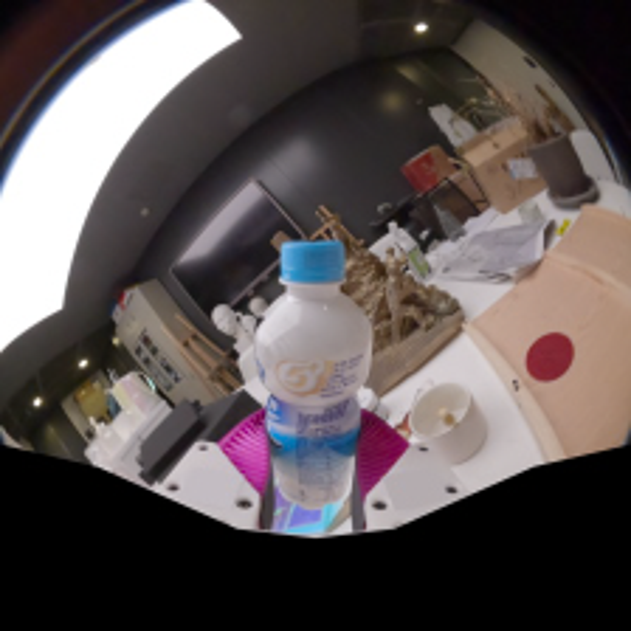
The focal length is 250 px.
depth of the spot at (308,181)
(Unit: millimeters) Use a full sentence.
Answer:
The spot at (308,181) has a depth from the camera of 2430 mm.
How far from the camera would you say the spot at (285,367) is, in millimeters? Use a full sentence.
Answer:
The picture puts the spot at (285,367) at a depth of 86 mm.
Is it the spot at (407,291) or the spot at (291,347) that's closer to the camera? Use a full sentence.
Answer:
In the comparison between the spot at (407,291) and the spot at (291,347), the closer to the camera is the spot at (291,347).
